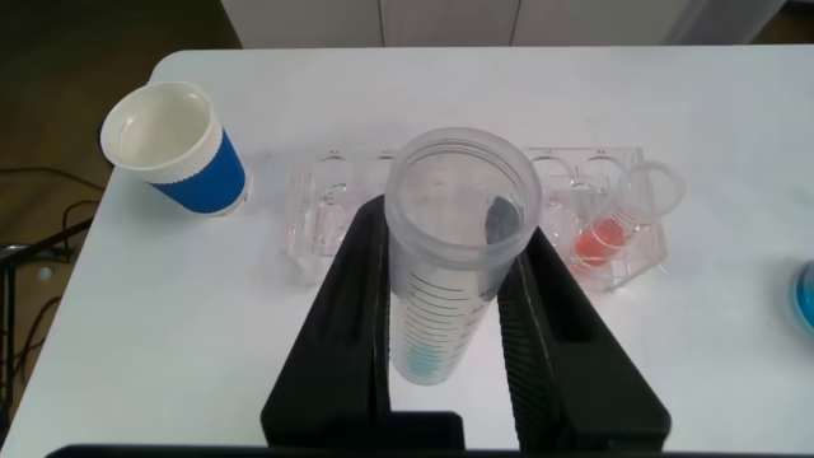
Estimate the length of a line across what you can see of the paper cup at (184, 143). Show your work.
Physical span ≈ 7.2 cm
Endpoints: (157, 188), (211, 100)
Span in pixels = √((211 - 157)² + (188 - 100)²) = 103 px
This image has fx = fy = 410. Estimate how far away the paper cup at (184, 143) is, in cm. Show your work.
Distance = focal length × physical span / span in pixels = 410 × 7.2 / 103 = 28.7 cm
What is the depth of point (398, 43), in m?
1.261
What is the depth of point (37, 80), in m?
1.473
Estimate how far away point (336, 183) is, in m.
0.283
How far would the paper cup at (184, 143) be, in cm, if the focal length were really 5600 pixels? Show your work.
Distance = focal length × physical span / span in pixels = 5600 × 7.2 / 103 = 391.5 cm
